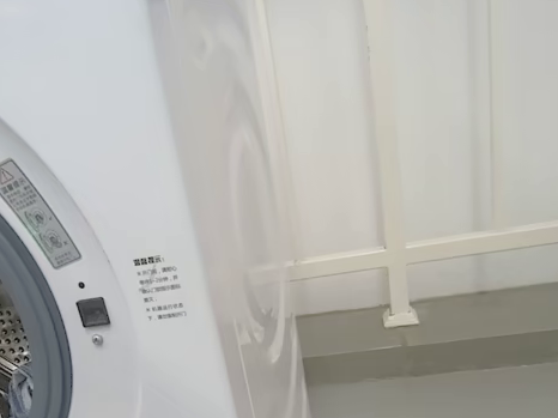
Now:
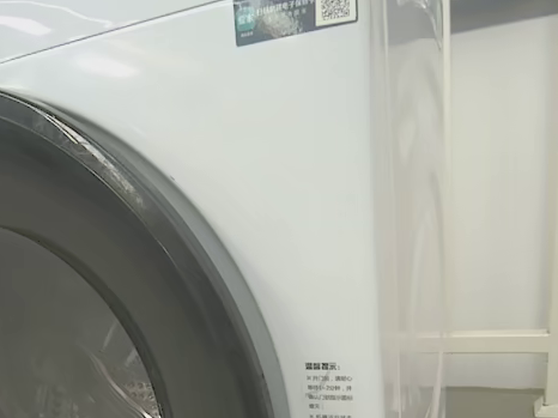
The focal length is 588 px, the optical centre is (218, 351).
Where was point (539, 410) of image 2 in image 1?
[387, 320]
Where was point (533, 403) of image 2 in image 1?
[382, 315]
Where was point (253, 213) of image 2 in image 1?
[62, 126]
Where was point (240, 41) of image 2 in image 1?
out of view
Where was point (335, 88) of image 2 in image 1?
out of view
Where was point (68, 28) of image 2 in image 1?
out of view
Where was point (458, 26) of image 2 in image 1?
out of view
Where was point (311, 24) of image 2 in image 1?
out of view
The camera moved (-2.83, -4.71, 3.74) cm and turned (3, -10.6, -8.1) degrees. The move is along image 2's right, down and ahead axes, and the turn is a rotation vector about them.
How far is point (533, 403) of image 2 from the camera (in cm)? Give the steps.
Same point in image 1: (382, 315)
Lens distortion: small
With the camera's turn undone = (382, 315) rotated by (-3, 10.6, 8.1) degrees = (508, 378)
Parallax in x = 508 − 533 = -25 px
Pixels from centre = 508 − 218 = 290 px
Depth = (focal length × move right − pixels from centre × move ahead) / parallax = (588 × (-2.83) − 290 × 3.74) / (-25) = (-1664.04 − 1084.6) / (-25) = -2748.64 / (-25) = 109.9 cm
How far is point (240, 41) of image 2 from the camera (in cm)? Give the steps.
Same point in image 1: out of view, so can't triangulate
Depth by eye ≈ 31.3 cm
